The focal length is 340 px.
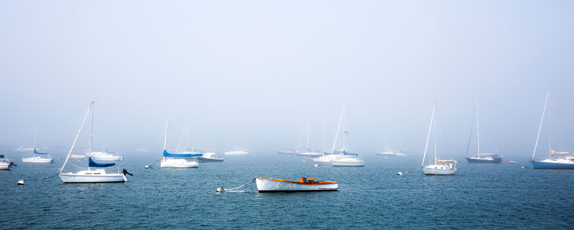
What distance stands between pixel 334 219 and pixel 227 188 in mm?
25263

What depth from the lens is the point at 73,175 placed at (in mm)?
55750

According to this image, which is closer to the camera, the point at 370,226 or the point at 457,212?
the point at 370,226

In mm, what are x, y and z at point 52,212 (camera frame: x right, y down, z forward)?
(-24895, 10285, 35562)

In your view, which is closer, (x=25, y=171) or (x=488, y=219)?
(x=488, y=219)

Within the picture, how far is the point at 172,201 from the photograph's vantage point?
43312 mm

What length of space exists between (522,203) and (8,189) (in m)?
73.1

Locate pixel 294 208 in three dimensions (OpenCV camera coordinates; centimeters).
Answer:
(89, 1134, 4072)

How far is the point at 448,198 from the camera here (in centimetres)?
4856

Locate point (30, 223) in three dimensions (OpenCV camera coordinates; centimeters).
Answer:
(-2343, 994, 3066)

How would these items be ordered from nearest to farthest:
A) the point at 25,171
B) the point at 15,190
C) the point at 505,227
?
the point at 505,227
the point at 15,190
the point at 25,171

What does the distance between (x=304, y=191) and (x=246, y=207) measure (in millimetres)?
14376

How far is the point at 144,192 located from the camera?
49.6 m

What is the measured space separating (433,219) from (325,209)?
1187cm

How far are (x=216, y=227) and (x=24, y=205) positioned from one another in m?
24.3

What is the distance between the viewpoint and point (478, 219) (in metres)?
36.0

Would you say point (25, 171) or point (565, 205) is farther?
point (25, 171)

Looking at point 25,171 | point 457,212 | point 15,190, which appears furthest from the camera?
point 25,171

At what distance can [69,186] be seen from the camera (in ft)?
175

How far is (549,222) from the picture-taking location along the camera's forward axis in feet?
113

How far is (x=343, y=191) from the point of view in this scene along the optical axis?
179ft

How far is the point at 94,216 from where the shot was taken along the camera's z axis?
34281 mm

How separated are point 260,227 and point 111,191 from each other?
29.7 meters
